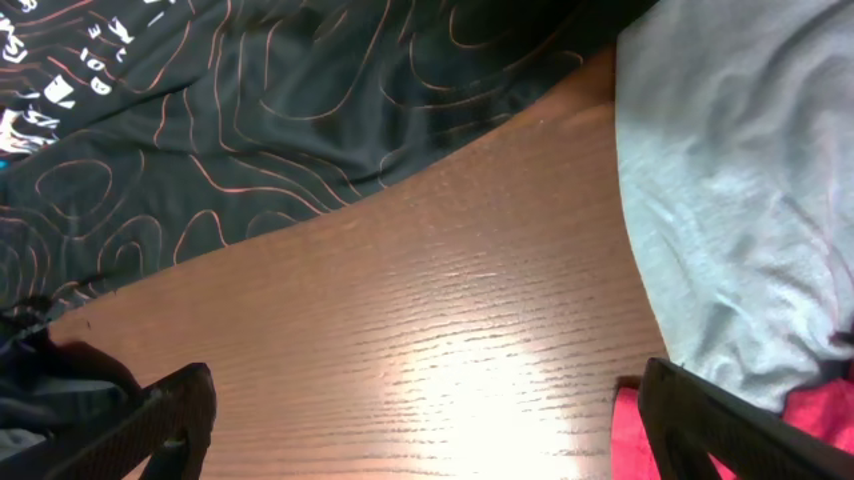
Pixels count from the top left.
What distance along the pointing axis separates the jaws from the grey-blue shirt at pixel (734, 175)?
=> 10.7 cm or so.
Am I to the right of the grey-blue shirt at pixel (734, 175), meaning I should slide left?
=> No.
